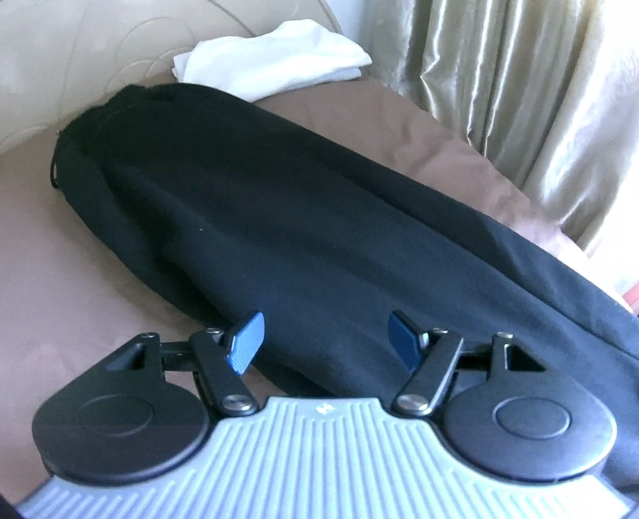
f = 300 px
> Which lies at a shorter distance from the camera: the folded white garment at [276, 55] or the spot at pixel [528, 449]? Use a full sentence.
For the folded white garment at [276, 55] versus the spot at pixel [528, 449], closer to the camera is the spot at pixel [528, 449].
> Now find how far the folded white garment at [276, 55] is from the spot at pixel [463, 411]. Reply in plain English.
Straight-line distance, the spot at pixel [463, 411] to the folded white garment at [276, 55]: 561 millimetres.
> Which of the spot at pixel [524, 257] and the spot at pixel [418, 42] is at the front, depth-wise? Use a full sentence.
Between the spot at pixel [524, 257] and the spot at pixel [418, 42], the lens is nearest to the spot at pixel [524, 257].
